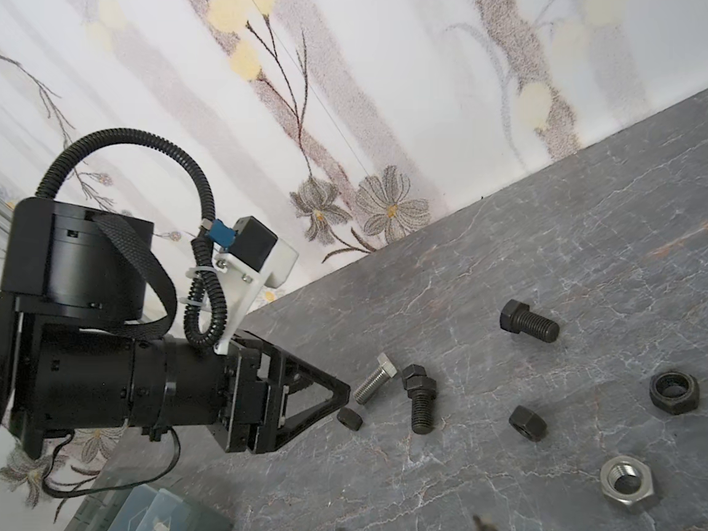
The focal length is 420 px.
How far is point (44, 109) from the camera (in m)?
0.602
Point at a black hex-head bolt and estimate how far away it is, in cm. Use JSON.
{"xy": [517, 319], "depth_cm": 32.3}
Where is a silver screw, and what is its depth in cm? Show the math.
Location: (385, 370)
Opposite edges: (354, 397), (390, 361)
Span in pixels = sqrt((390 - 354)**2 + (397 - 361)**2) = 51 px
Actual span ~ 4.7 cm
Distance = focal length * actual span / span in pixels = 420 * 4.7 / 51 = 38.7 cm
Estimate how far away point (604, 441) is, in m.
0.247
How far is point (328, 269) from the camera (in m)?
0.677
